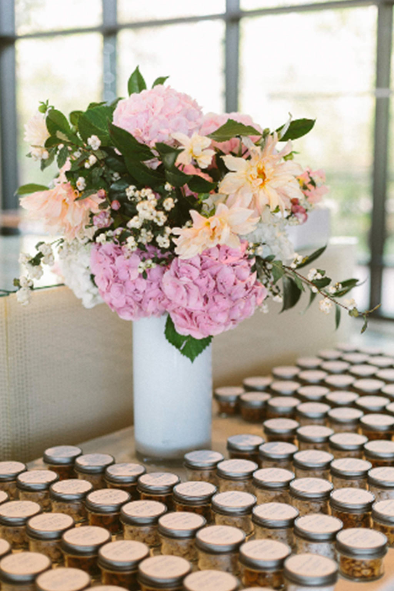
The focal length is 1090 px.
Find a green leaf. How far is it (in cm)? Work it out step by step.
Position in the image: (185, 341)
Opposite edges: (165, 329), (202, 351)
Span in pixels = √((202 − 165)² + (351 − 329)²) = 43 px
Actual span ≈ 7.3 cm
Distance = focal length × actual span ÷ span in pixels = 1090 × 7.3 ÷ 43 = 185.0 cm
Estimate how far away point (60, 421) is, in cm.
206.4
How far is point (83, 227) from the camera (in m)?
1.74
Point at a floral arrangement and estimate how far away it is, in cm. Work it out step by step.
Position in the image: (174, 212)
Opposite edges: (29, 153), (354, 280)
Span in pixels = √((354 − 29)² + (280 − 153)²) = 349 px
Actual span ≈ 55.3 cm
Distance = focal length × actual span ÷ span in pixels = 1090 × 55.3 ÷ 349 = 172.7 cm
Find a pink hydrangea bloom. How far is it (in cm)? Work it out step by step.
Position in the image: (212, 291)
Opposite edges: (169, 311), (254, 273)
Span in pixels = √((254 − 169)² + (311 − 273)²) = 93 px
Actual span ≈ 14.7 cm
Distance = focal length × actual span ÷ span in pixels = 1090 × 14.7 ÷ 93 = 172.3 cm
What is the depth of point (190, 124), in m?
1.71
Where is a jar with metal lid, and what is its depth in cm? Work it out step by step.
Position in the image: (361, 554)
Opposite edges: (356, 528), (367, 580)
Span in pixels = √((367 − 356)² + (580 − 528)²) = 53 px
Actual span ≈ 7.6 cm
Distance = focal length × actual span ÷ span in pixels = 1090 × 7.6 ÷ 53 = 156.3 cm
